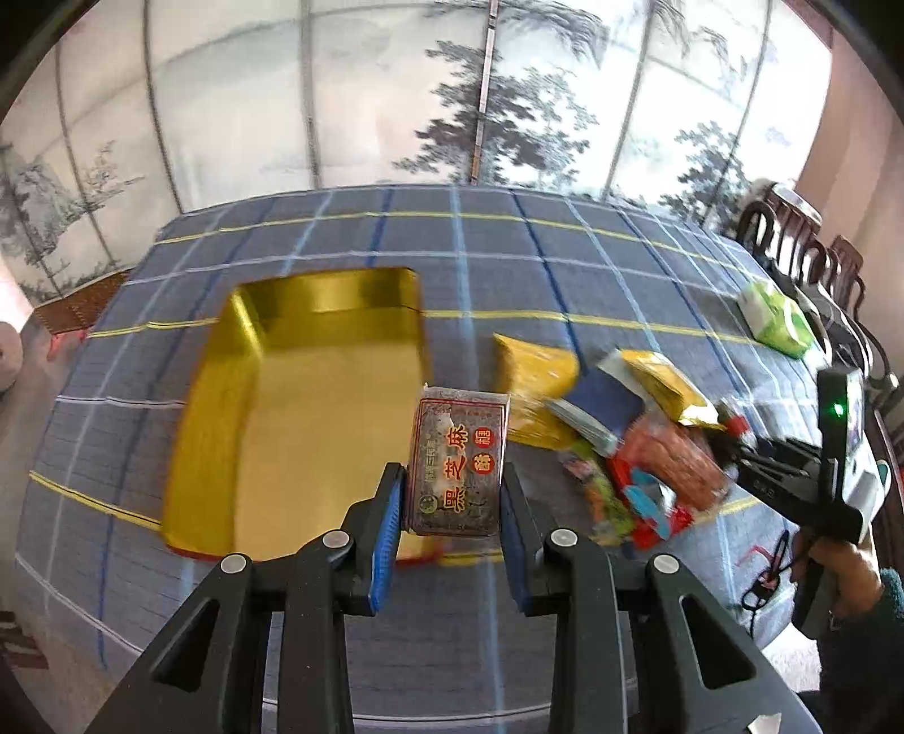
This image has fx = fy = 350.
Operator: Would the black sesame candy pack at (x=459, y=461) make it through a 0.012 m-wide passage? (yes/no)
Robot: No
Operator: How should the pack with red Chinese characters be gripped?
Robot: Gently by its two sides, without crushing it
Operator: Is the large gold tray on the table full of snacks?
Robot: No, the gold tray is empty.
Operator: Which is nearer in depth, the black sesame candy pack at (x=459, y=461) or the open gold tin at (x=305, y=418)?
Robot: The black sesame candy pack
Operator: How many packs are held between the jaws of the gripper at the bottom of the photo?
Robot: One pack
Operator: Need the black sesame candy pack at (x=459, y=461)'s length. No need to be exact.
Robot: 0.05 m
